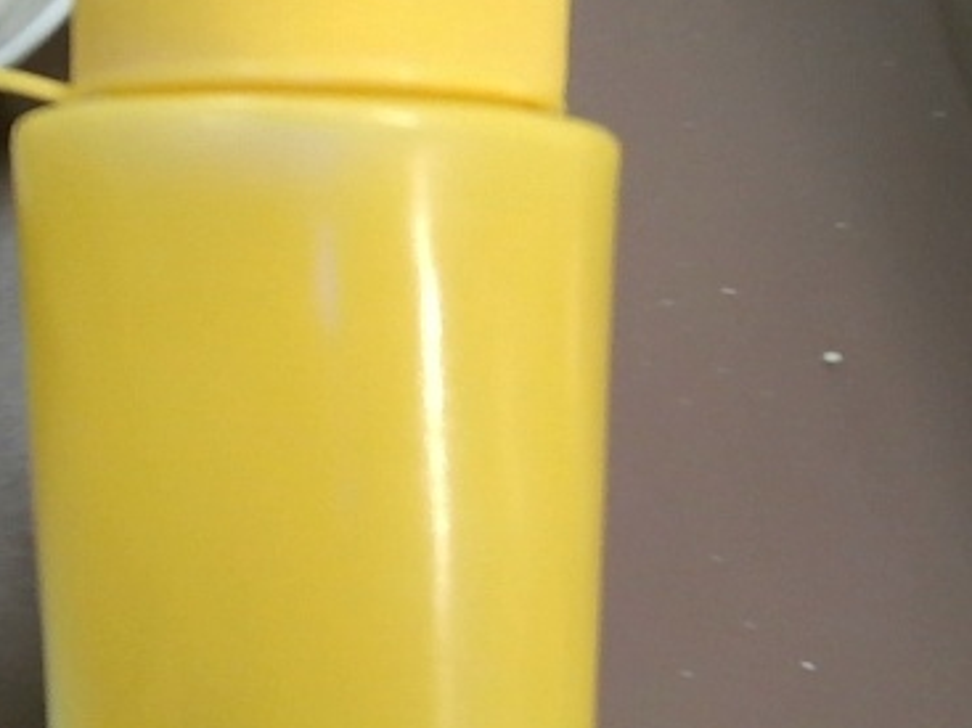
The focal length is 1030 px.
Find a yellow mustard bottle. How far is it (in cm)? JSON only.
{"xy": [316, 199], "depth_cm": 7.1}
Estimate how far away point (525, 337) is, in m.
0.078
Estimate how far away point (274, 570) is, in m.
0.075
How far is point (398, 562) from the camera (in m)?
0.076
